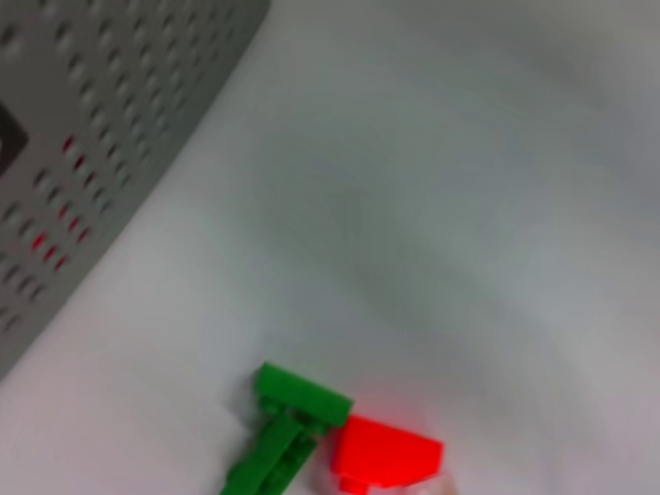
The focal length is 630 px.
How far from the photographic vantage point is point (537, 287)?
0.780 feet

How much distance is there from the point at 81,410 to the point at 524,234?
0.558 ft

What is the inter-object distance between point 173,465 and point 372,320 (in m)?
0.08

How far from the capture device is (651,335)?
23.8 centimetres

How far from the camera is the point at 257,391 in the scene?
0.20 m

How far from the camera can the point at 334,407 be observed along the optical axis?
0.20 m

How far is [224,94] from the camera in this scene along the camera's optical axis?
0.793ft

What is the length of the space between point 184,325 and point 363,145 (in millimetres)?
97

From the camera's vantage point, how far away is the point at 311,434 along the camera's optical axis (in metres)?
0.20

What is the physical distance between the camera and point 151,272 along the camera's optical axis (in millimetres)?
218

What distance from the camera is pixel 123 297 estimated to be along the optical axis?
0.21 metres

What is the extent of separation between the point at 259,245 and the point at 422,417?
0.08m

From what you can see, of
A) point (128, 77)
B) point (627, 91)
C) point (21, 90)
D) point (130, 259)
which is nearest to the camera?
point (21, 90)

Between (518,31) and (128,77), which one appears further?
(518,31)

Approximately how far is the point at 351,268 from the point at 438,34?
111mm

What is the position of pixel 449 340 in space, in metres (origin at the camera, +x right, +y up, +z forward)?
(0.045, -0.032, 0.227)

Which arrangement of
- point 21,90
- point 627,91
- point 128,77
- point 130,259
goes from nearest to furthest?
point 21,90 → point 128,77 → point 130,259 → point 627,91

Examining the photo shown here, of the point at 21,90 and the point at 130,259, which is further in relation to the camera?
the point at 130,259

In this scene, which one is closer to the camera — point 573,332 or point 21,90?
point 21,90

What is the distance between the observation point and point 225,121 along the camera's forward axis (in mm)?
239

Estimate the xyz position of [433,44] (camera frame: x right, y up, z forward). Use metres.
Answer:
(0.046, 0.086, 0.264)

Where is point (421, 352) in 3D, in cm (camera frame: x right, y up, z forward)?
(3.5, -3.6, 22.4)

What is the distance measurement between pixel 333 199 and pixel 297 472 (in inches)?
3.85
